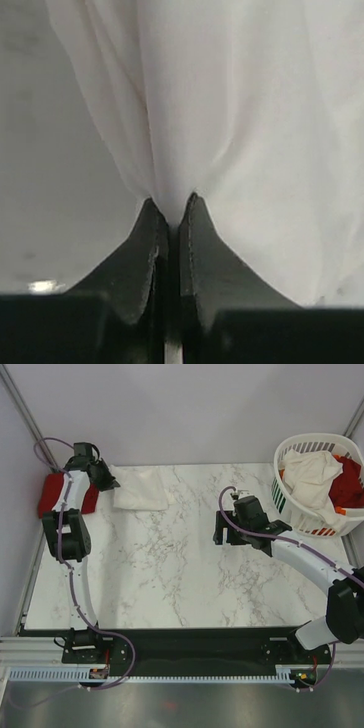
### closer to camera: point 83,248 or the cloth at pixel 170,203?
cloth at pixel 170,203

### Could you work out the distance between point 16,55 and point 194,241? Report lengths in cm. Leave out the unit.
11.7

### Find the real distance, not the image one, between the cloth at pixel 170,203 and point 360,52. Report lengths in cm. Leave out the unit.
17.2

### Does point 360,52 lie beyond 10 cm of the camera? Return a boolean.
True

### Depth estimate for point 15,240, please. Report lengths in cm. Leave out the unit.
20.3

